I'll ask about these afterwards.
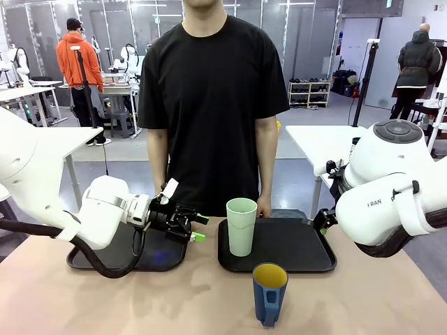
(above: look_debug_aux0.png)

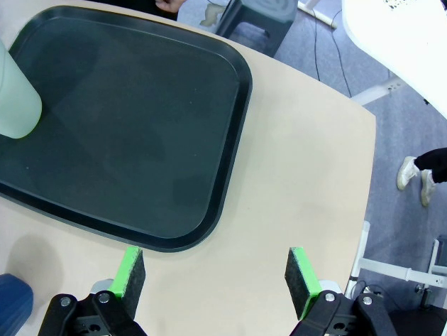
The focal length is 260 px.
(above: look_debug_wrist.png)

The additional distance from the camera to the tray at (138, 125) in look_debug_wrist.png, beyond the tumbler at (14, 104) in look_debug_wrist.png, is 3.6in.
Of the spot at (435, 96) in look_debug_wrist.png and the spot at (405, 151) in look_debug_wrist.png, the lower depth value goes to the spot at (435, 96) in look_debug_wrist.png.
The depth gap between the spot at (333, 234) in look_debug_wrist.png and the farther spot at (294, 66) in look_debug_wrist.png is 40.5in.
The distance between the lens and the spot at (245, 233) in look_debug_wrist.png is 11.9in.
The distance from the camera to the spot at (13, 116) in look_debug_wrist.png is 7.7in.
